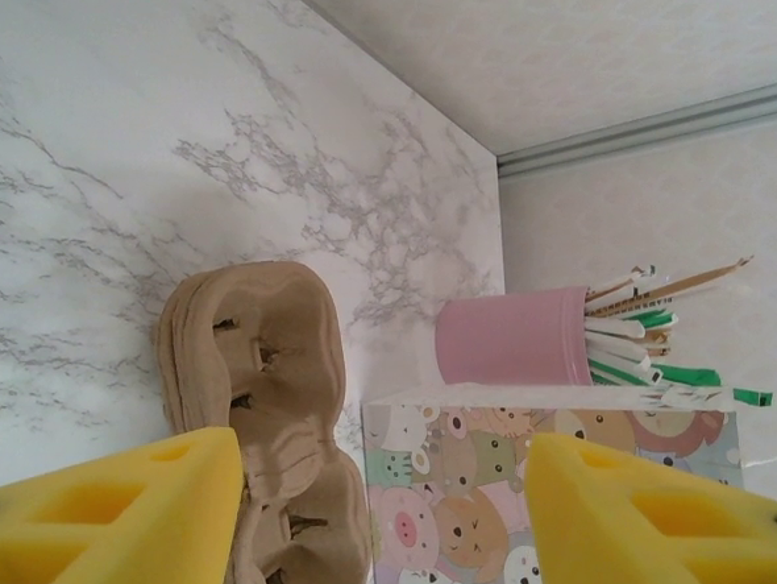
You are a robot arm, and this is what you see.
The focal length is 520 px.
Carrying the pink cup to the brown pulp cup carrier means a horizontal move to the left in the frame.
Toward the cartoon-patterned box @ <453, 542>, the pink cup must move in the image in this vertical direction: down.
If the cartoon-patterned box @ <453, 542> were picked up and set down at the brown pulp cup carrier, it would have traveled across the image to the left.
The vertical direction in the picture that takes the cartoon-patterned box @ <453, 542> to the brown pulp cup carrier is up.
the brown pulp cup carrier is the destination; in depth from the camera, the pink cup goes closer
